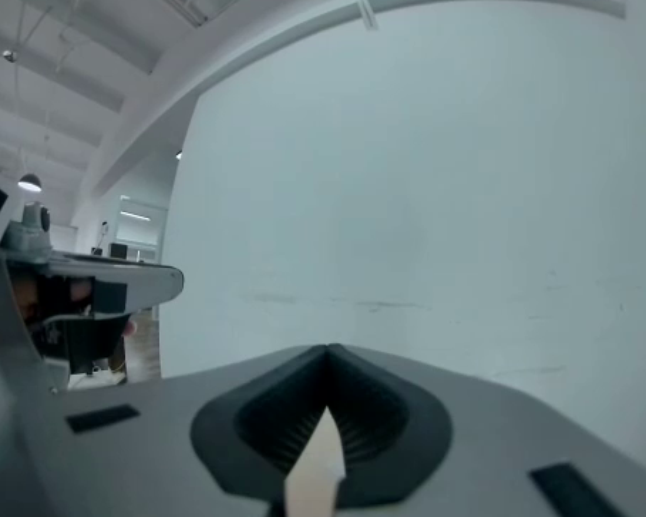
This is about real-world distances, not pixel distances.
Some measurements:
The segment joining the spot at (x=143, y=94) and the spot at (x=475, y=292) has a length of 3.50 meters.
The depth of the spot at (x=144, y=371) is 2.76 meters.
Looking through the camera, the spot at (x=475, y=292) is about 0.38 meters away.
